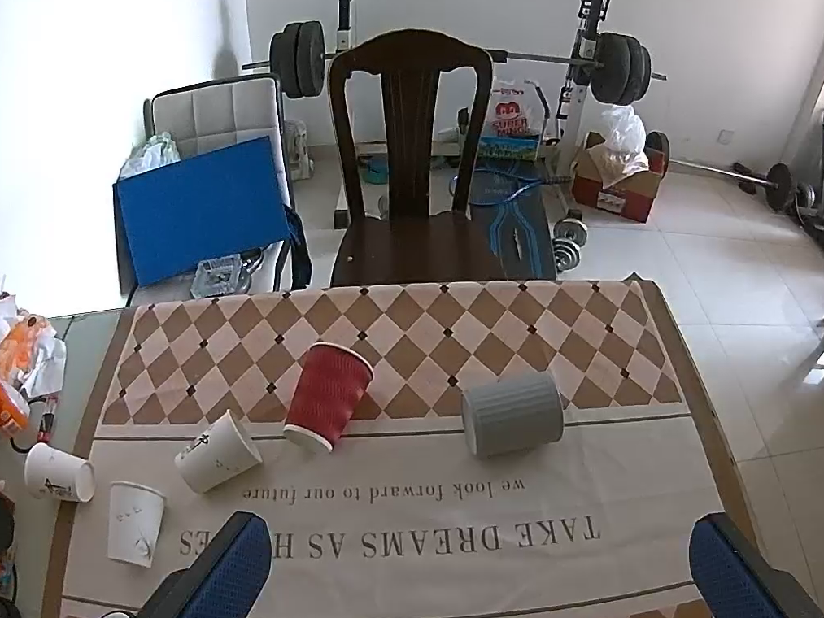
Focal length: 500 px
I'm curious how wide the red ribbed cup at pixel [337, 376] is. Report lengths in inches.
2.9
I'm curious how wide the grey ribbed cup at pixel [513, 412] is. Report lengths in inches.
4.4
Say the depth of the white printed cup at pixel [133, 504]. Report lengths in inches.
17.6
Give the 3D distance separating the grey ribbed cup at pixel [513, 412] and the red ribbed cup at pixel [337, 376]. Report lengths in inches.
8.1
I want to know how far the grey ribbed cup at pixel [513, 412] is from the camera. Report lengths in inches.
21.7
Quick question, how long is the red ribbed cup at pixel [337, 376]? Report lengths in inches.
4.9
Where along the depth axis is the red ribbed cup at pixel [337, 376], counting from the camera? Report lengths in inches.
22.3
